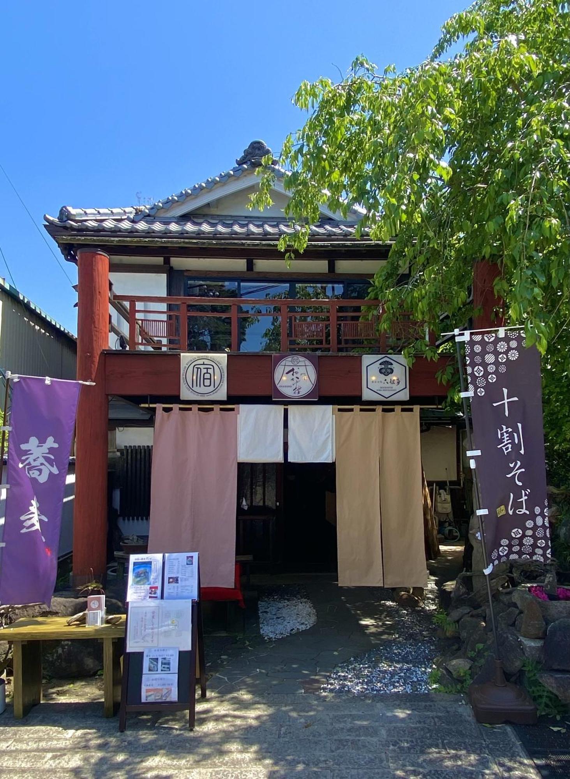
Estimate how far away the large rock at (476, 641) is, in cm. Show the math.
Opposite edges: (464, 648), (491, 633)
Actual span ~ 32.4 cm
Span in the image = sqrt((491 - 464)**2 + (648 - 633)**2) = 31 px
Focal length ~ 530 px
Depth = focal length * actual span / span in the image = 530 * 32.4 / 31 = 553.9 cm
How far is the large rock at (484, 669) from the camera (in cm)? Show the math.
Opposite edges: (492, 655), (477, 684)
Actual span ~ 32.2 cm
Span in the image = sqrt((492 - 477)**2 + (684 - 655)**2) = 33 px
Depth = focal length * actual span / span in the image = 530 * 32.2 / 33 = 517.2 cm
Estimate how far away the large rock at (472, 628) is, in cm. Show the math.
Opposite edges: (458, 629), (484, 629)
Actual span ~ 29.8 cm
Span in the image = 484 - 458 = 26 px
Depth = focal length * actual span / span in the image = 530 * 29.8 / 26 = 607.5 cm
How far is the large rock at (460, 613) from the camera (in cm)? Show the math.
Opposite edges: (449, 621), (468, 606)
Actual span ~ 29.7 cm
Span in the image = sqrt((468 - 449)**2 + (621 - 606)**2) = 24 px
Depth = focal length * actual span / span in the image = 530 * 29.7 / 24 = 655.9 cm
